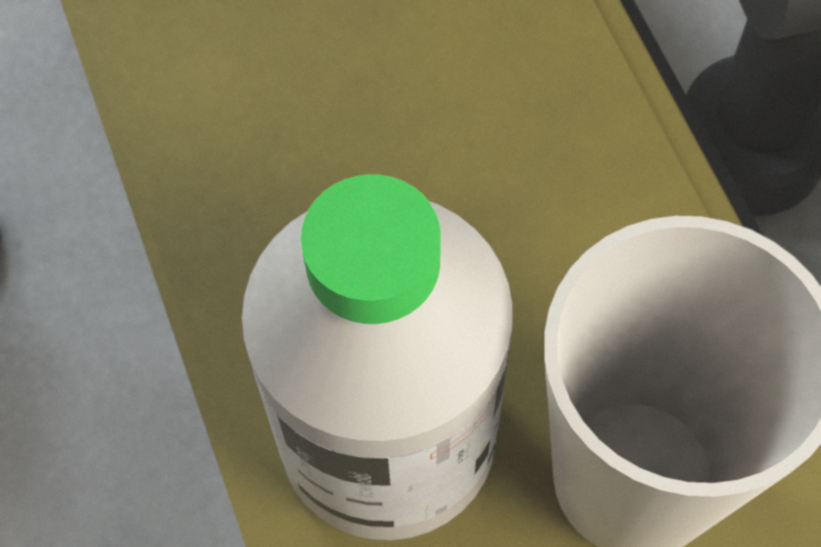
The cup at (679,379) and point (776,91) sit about 206 mm from each other.
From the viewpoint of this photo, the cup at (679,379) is 400 mm away.
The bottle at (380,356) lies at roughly 312 mm from the camera.
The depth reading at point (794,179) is 604 mm.
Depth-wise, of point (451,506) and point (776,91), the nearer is point (451,506).
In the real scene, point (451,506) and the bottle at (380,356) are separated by 98 mm, point to point.
